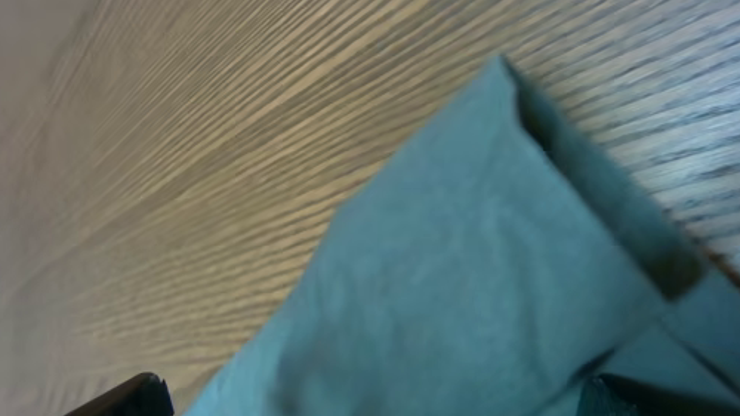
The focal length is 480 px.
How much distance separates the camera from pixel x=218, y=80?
Somewhere near 22 cm.
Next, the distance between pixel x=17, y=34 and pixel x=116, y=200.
My estimate is 16 cm.
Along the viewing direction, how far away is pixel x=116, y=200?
Estimated at 29 cm.
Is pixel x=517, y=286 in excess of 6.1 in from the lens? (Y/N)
N
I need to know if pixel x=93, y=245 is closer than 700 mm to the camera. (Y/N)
Y
